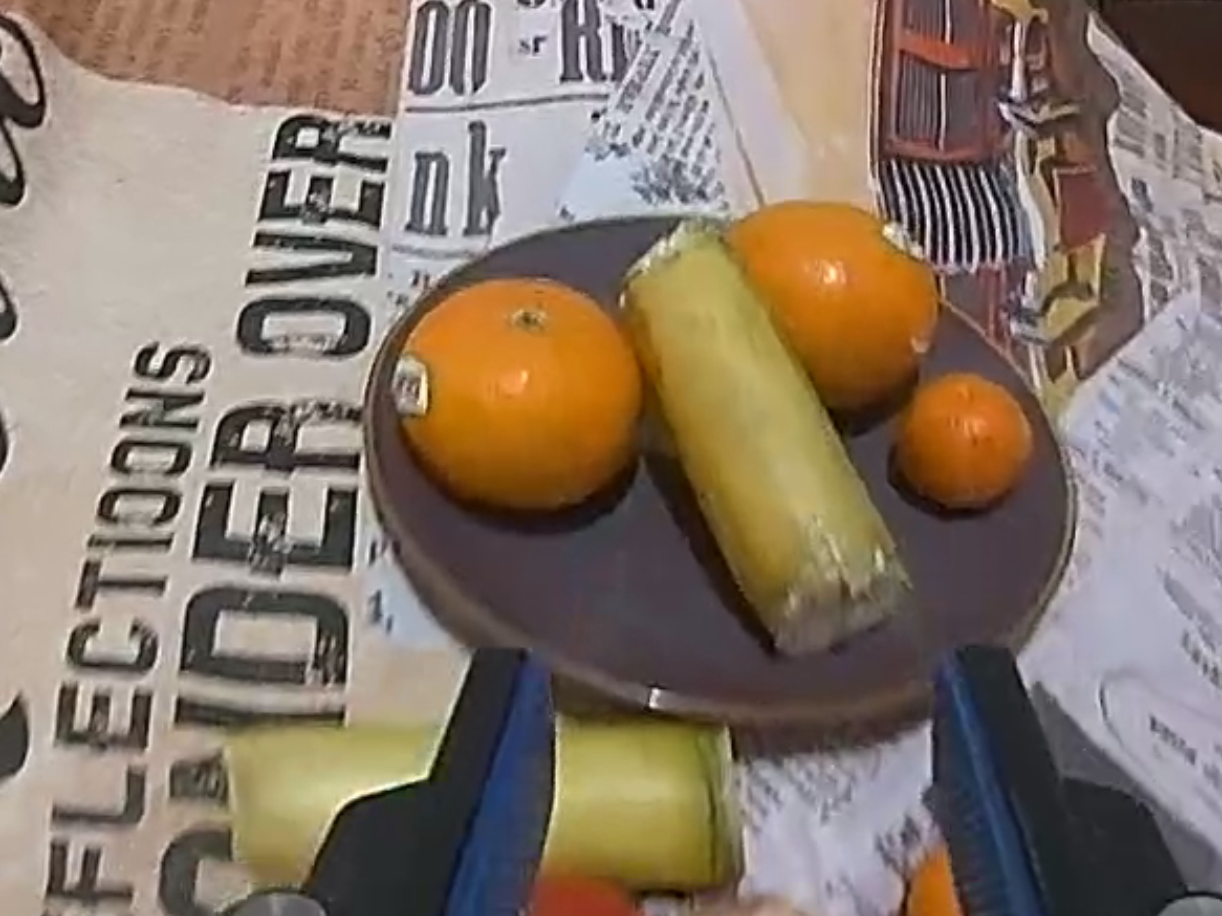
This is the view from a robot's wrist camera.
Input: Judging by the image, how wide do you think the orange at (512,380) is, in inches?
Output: 2.5 inches
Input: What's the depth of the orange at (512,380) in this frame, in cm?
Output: 30.8 centimetres
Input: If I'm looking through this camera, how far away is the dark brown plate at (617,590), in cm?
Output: 31.9 centimetres
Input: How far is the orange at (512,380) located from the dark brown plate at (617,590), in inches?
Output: 2.3 inches
